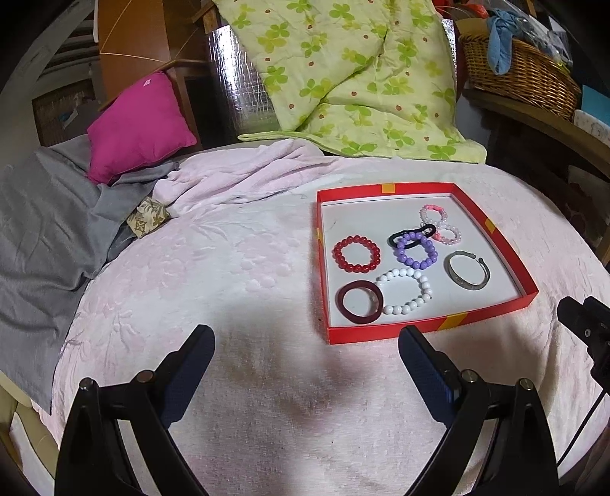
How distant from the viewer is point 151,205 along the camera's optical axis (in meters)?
0.493

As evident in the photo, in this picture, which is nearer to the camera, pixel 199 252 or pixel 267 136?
pixel 199 252

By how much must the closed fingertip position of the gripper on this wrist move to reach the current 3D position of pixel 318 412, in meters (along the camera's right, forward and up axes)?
(0.012, 0.040, -0.094)

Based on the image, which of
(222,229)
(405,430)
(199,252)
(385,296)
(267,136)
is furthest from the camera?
(267,136)

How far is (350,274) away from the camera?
274 mm

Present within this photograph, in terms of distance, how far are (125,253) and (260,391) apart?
0.463 metres

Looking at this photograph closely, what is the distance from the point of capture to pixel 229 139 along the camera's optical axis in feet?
2.934

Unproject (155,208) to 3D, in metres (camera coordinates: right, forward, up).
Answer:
(-0.385, 0.504, 0.136)

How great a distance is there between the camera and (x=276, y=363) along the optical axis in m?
0.211

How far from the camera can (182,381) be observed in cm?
7.2

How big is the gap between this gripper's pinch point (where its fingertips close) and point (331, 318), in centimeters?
10.9

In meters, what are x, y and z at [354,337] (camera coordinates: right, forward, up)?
(0.046, 0.207, -0.071)

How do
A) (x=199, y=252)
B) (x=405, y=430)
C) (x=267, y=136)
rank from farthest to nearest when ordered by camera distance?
(x=267, y=136) → (x=199, y=252) → (x=405, y=430)

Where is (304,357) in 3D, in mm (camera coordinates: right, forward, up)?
(0, 213, -92)

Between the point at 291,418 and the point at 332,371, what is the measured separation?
0.190 ft

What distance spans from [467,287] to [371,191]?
0.761 feet

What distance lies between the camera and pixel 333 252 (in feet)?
1.008

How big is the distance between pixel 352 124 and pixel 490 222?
1.926 feet

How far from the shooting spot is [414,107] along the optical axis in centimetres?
61.5

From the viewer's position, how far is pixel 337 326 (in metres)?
0.226

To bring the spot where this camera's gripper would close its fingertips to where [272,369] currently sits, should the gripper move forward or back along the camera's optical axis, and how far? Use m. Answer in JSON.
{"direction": "forward", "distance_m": 0.076}

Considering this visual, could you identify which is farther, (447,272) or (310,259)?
(310,259)

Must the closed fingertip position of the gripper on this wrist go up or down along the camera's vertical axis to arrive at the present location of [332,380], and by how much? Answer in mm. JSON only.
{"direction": "down", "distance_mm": 73}

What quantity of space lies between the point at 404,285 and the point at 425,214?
15.8 cm

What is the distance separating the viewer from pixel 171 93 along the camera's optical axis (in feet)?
1.759

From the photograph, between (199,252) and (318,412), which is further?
(199,252)

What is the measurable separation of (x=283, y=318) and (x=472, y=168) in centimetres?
65.4
